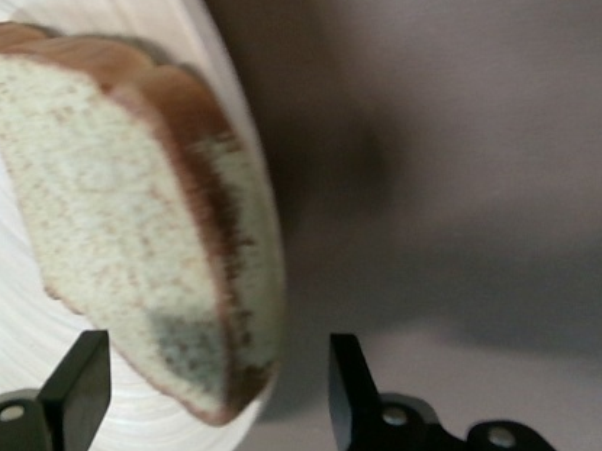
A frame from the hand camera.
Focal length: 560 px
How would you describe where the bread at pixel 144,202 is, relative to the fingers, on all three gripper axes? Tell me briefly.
18 millimetres left, 51 millimetres up and 20 millimetres back to reach the bread at pixel 144,202.
